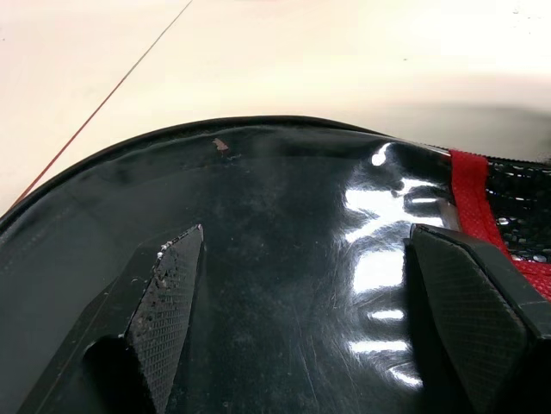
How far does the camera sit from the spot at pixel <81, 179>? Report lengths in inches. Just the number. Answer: 5.1
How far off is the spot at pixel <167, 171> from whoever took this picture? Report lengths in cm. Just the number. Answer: 13.7
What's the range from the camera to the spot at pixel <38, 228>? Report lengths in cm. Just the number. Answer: 11.8
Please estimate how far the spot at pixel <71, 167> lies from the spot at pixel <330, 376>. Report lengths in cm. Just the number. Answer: 12.0
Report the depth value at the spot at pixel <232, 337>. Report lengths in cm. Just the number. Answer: 9.1
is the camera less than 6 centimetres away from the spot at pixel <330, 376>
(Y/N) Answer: N
